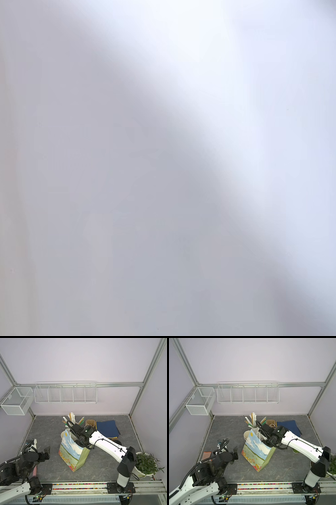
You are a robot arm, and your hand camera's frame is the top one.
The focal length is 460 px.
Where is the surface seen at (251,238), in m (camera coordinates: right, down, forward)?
(0.014, 0.012, 0.093)

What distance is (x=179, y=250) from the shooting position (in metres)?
0.105

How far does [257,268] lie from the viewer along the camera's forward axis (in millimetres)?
94

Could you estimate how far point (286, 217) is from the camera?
0.088 m

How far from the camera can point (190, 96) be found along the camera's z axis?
92 millimetres

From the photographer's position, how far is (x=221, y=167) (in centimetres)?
9.3

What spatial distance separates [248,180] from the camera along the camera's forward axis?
91mm

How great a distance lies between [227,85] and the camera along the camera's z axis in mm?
87

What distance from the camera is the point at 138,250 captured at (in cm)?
11.3

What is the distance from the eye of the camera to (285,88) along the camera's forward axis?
3.22 inches
